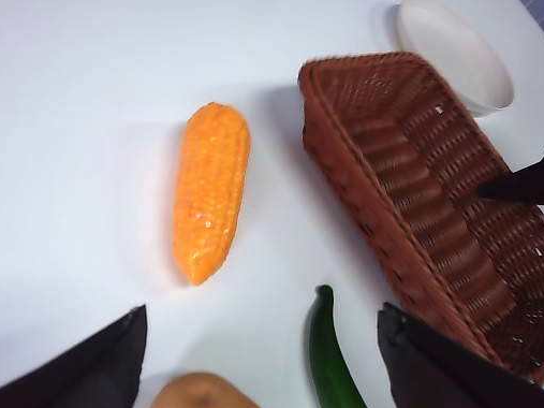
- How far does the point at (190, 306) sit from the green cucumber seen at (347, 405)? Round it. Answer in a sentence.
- Going straight from the green cucumber seen at (347, 405) to the point at (190, 306) covers 11 centimetres.
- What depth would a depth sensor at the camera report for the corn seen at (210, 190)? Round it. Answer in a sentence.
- The picture puts the corn seen at (210, 190) at a depth of 31 centimetres.
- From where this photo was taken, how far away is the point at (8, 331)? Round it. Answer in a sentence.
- Seen from the camera, the point at (8, 331) lies at a depth of 25 centimetres.
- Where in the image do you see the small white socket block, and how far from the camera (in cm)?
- I can't tell, because I don't see any small white socket block.
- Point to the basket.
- (416, 212)
